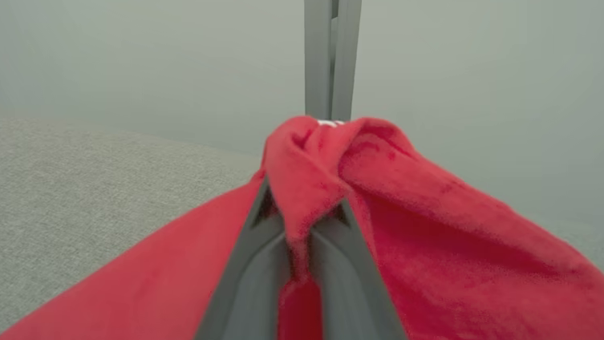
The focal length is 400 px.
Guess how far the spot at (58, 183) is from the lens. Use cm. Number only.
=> 35.1
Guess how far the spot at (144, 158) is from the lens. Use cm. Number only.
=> 39.3
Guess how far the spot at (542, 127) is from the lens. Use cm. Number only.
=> 54.0
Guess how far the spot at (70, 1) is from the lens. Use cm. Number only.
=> 65.0
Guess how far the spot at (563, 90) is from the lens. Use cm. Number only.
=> 50.4
